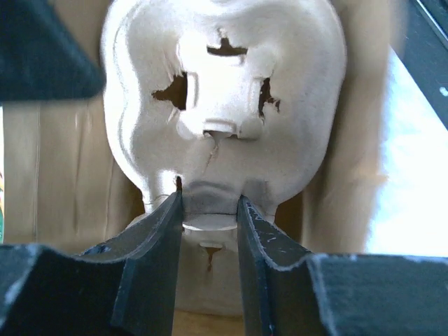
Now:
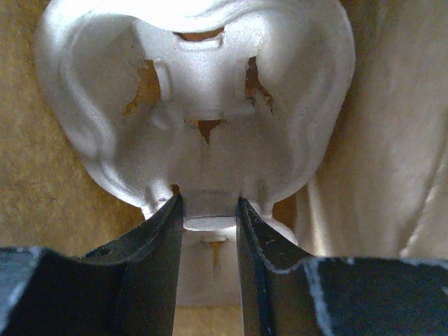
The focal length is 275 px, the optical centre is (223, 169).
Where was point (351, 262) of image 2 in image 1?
on the gripper
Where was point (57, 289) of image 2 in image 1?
on the gripper
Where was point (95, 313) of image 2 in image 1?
on the gripper
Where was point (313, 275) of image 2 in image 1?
on the gripper
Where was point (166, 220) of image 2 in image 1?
on the gripper
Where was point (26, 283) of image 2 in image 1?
on the gripper
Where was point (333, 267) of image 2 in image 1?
on the gripper
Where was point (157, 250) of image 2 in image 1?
on the gripper
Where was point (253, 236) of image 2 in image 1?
on the gripper
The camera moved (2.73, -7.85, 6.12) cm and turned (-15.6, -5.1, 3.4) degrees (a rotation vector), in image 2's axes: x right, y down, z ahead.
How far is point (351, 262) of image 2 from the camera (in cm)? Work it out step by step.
Match in image 1: it moves with the camera, so can't triangulate
Depth ≈ 3.4 cm
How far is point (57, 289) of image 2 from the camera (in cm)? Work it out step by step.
Match in image 1: it moves with the camera, so can't triangulate
Depth ≈ 3.1 cm
